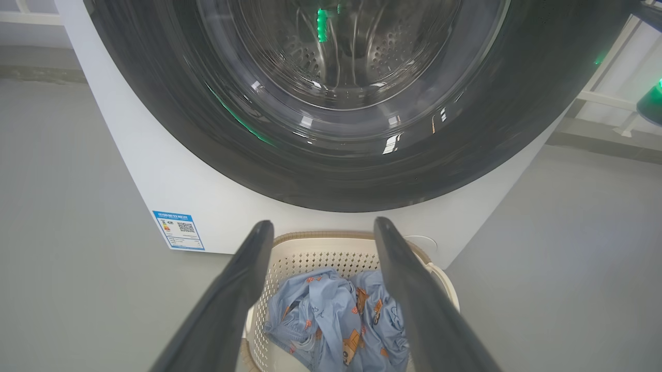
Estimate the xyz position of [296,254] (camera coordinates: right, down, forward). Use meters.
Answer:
(-0.055, 0.131, 0.440)

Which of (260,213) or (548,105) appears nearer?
(548,105)

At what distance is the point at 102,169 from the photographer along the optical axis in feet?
2.173

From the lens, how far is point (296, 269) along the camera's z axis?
18.05 inches

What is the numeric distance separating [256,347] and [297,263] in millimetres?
145

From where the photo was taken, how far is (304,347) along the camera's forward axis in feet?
1.285

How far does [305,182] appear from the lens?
0.329m

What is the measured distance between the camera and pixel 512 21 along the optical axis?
222mm

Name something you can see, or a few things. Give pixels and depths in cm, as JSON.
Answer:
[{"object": "door", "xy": [331, 170], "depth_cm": 32.0}]

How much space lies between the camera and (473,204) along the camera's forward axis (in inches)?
15.75

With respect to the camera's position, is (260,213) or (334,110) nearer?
(334,110)

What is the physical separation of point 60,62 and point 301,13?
3.803 feet

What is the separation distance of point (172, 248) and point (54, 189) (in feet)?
1.270

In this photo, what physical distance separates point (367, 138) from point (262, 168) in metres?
0.138

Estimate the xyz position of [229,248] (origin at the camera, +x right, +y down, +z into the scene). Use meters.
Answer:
(-0.191, 0.134, 0.493)

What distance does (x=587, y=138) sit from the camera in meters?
1.128

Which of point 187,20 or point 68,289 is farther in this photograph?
point 68,289

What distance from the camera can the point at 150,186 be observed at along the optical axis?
384 mm
